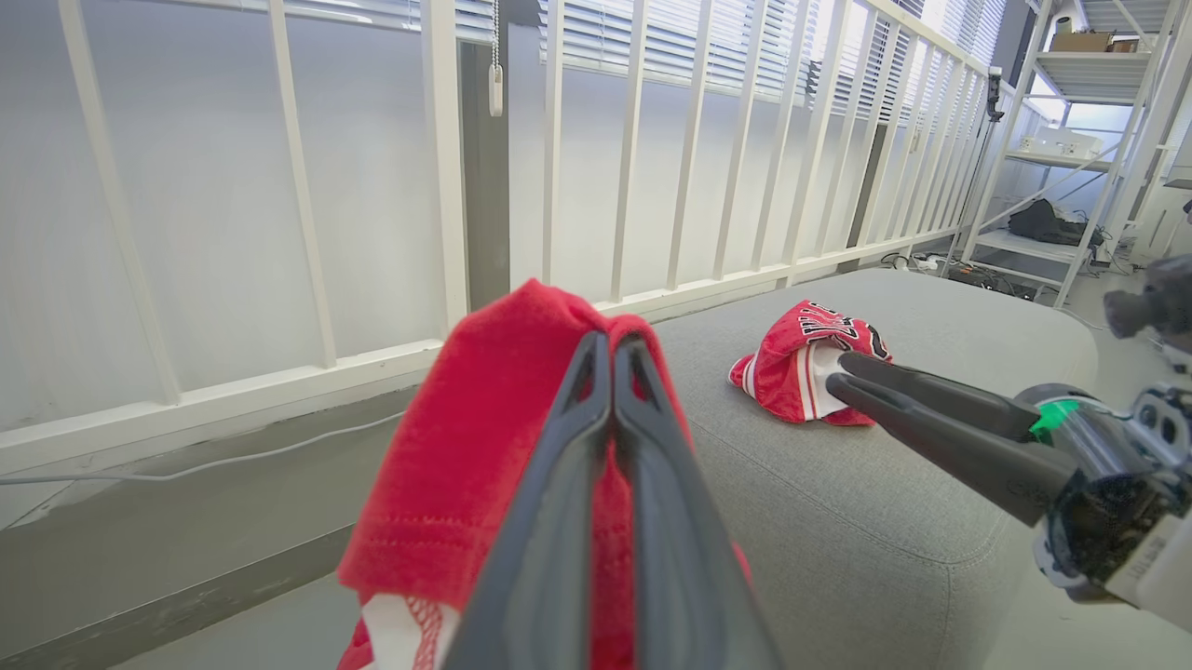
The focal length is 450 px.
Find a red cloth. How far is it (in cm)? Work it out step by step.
Location: (779, 373)
Opposite edges: (792, 422), (833, 311)
Size in pixels = √((833 − 792)² + (422 − 311)²) = 118 px
True size ≈ 13.8 cm
Distance = focal length × true size / size in pixels = 450 × 13.8 / 118 = 52.6 cm
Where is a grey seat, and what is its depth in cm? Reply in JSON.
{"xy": [887, 556], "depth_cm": 38.4}
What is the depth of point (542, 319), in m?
0.11
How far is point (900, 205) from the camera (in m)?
2.17
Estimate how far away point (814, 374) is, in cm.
49.4
